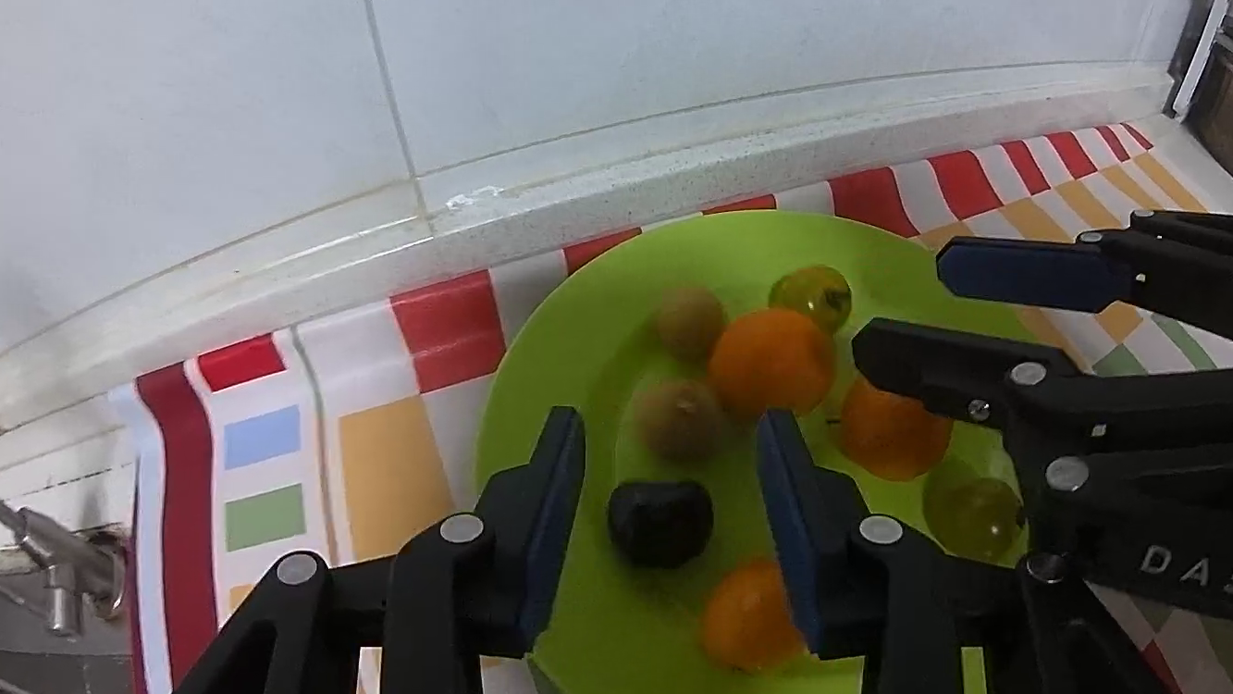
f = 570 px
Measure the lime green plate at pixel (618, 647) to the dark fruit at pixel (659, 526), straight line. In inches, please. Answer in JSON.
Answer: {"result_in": 1.5}
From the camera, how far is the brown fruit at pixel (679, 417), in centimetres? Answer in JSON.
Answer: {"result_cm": 17.8}
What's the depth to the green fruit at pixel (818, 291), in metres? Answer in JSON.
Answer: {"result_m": 0.207}
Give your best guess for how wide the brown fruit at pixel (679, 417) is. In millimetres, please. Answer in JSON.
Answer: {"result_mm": 28}
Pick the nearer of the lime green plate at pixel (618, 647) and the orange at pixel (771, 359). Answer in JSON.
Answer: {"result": "lime green plate"}
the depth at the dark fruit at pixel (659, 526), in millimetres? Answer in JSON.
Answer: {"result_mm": 146}
